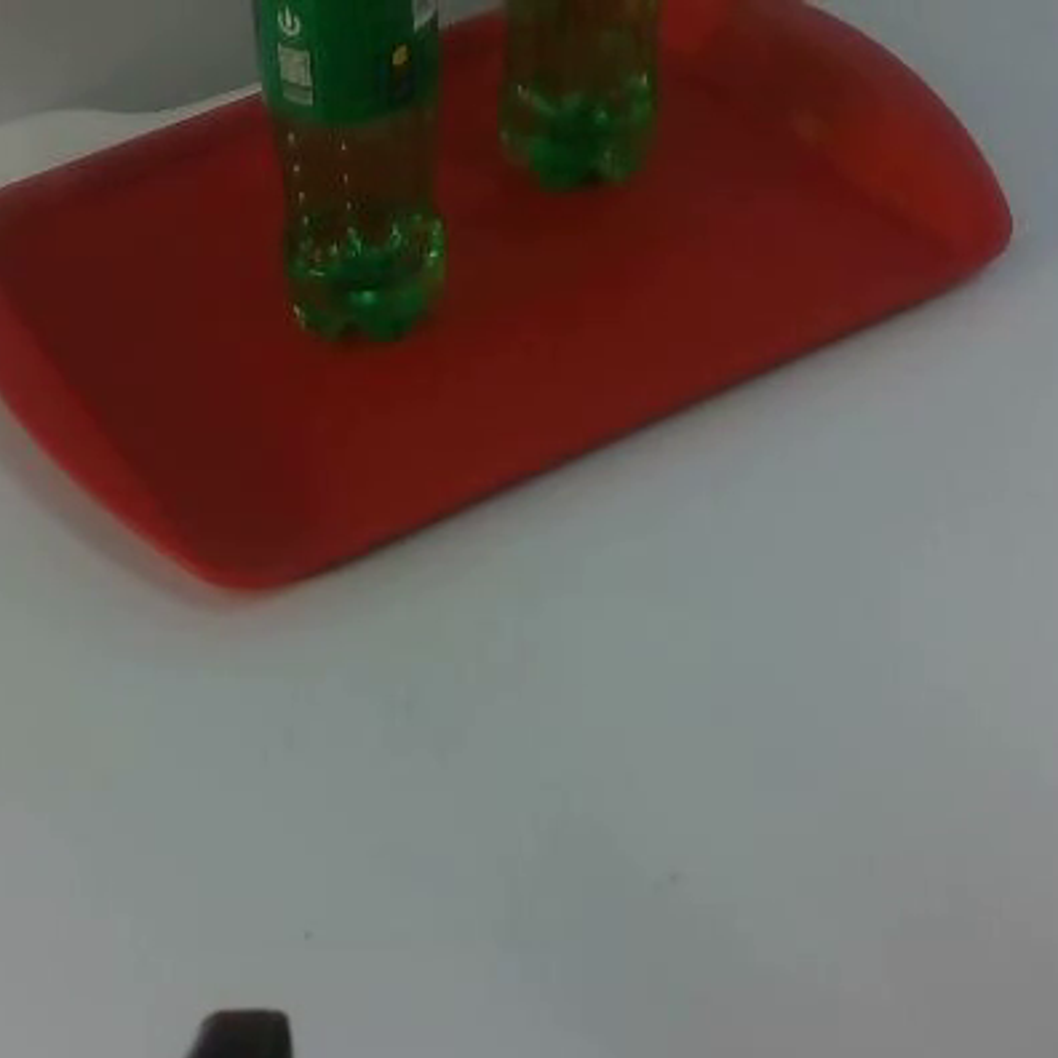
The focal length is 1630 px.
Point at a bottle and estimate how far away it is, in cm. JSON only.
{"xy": [345, 65], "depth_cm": 52.3}
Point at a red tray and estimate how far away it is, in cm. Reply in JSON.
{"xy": [810, 199], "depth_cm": 65.8}
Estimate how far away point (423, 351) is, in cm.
61.1
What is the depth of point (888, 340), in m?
0.607
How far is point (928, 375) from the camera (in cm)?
59.3
